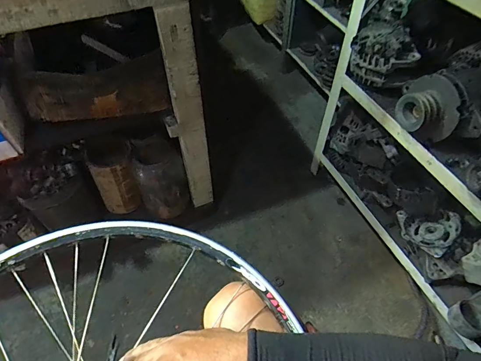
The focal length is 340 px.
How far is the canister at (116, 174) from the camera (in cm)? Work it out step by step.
Edge pixels: (104, 135), (120, 214)
Physical size: about 24.6 cm
Apparent size = sqrt((120 - 104)^2 + (214 - 135)^2) = 81 px
Depth = focal length * physical size / apparent size = 340 * 24.6 / 81 = 103.3 cm
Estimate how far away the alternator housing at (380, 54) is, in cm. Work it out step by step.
Edge pixels: (350, 72), (408, 30)
Physical size: about 18.1 cm
Apparent size = sqrt((408 - 350)^2 + (72 - 30)^2) = 72 px
Depth = focal length * physical size / apparent size = 340 * 18.1 / 72 = 85.5 cm
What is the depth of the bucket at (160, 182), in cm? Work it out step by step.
Edge pixels: (151, 135), (171, 218)
Physical size: about 26.1 cm
Apparent size = sqrt((171 - 151)^2 + (218 - 135)^2) = 85 px
Depth = focal length * physical size / apparent size = 340 * 26.1 / 85 = 104.4 cm
